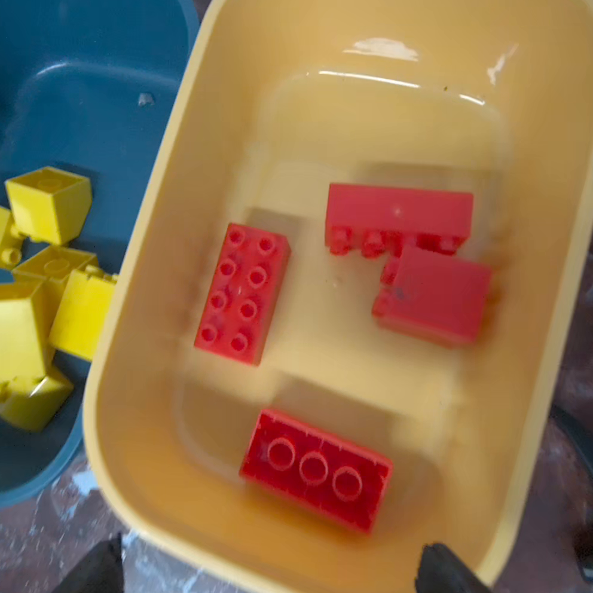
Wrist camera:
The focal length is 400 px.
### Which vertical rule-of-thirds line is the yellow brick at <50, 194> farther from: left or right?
Right.

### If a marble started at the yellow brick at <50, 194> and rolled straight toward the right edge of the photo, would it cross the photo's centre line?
Yes.

